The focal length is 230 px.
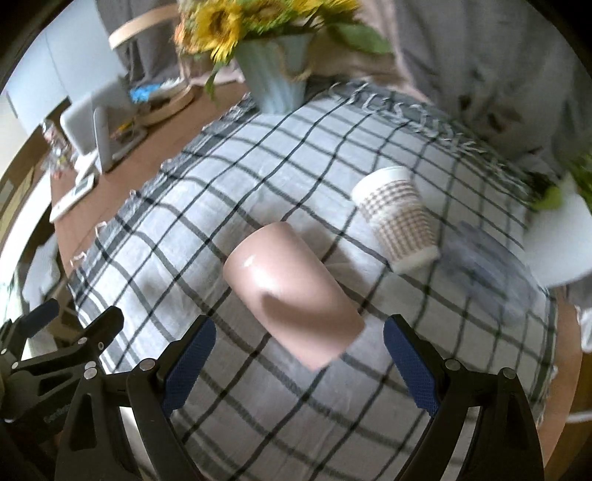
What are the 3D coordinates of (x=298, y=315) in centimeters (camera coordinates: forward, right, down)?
(15.3, 0.0, 4.3)

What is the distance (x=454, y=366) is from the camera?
0.064 m

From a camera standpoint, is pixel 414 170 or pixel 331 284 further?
pixel 414 170

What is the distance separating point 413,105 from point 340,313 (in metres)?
0.400

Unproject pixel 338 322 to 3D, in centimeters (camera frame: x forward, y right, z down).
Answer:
(15.0, 2.8, 4.8)

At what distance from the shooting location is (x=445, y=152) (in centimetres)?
31.2

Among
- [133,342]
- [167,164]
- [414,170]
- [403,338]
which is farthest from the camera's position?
[167,164]

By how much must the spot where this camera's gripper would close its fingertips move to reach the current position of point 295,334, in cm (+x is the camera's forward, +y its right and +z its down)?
(2.5, -0.3, 2.1)

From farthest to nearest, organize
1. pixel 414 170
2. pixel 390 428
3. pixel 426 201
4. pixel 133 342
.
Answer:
pixel 414 170, pixel 426 201, pixel 133 342, pixel 390 428

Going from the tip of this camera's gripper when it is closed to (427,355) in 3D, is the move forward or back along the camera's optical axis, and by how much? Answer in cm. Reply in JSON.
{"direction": "back", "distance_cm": 5.6}

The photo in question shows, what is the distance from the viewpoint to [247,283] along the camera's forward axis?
16.3cm

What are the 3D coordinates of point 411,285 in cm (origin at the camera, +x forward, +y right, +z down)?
(21.6, 11.8, 3.3)

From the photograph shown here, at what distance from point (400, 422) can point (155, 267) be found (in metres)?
0.312

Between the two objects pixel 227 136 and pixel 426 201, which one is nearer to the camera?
pixel 426 201

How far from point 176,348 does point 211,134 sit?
0.378m

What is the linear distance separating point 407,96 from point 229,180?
1.205 ft

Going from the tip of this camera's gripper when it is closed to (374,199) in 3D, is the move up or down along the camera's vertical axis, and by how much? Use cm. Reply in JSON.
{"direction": "up", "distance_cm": 8.8}

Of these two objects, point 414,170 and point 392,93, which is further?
point 392,93

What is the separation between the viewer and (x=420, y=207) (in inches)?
7.52

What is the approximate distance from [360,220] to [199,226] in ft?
0.625

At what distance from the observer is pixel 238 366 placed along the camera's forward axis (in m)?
0.187

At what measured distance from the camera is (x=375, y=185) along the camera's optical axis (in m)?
0.200

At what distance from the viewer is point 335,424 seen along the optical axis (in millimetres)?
160

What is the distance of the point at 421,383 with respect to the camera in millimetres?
68

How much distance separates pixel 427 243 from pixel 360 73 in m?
0.387

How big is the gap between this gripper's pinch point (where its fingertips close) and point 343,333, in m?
0.040

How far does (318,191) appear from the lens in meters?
0.274
